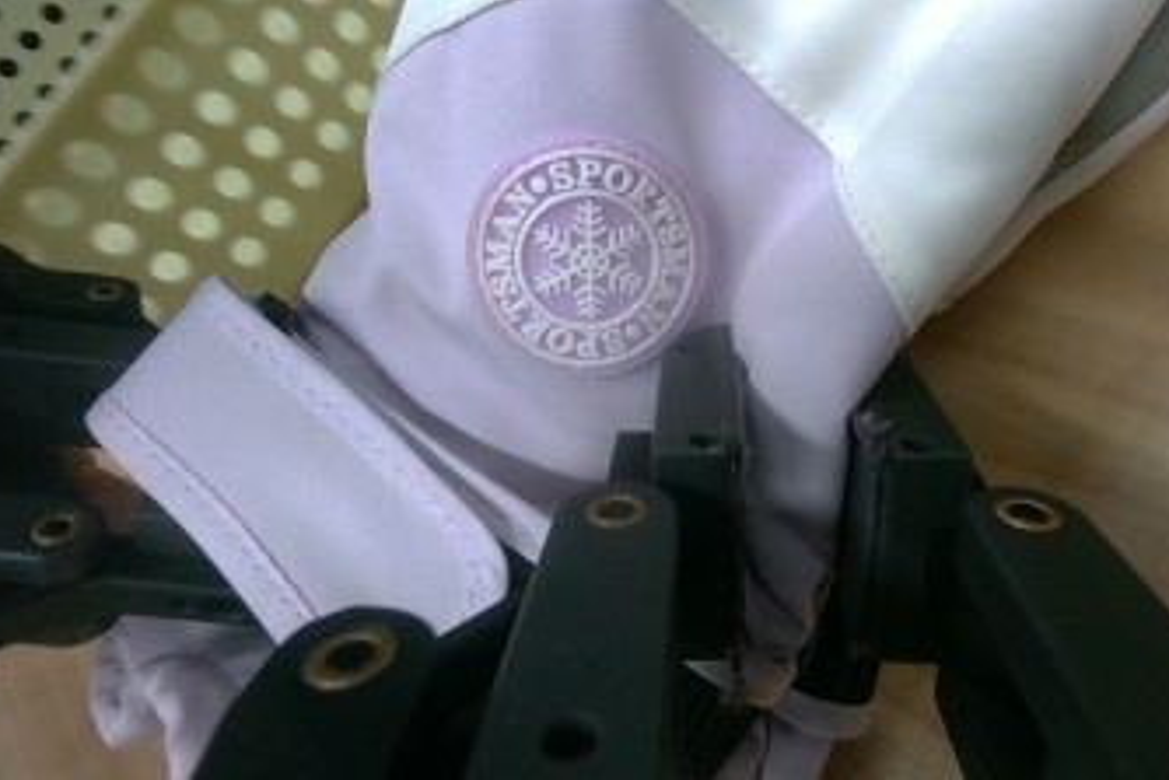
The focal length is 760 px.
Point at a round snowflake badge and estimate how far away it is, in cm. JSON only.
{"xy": [586, 257], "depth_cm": 8.9}
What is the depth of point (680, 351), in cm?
9.0
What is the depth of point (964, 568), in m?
0.071
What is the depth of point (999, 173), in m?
0.080
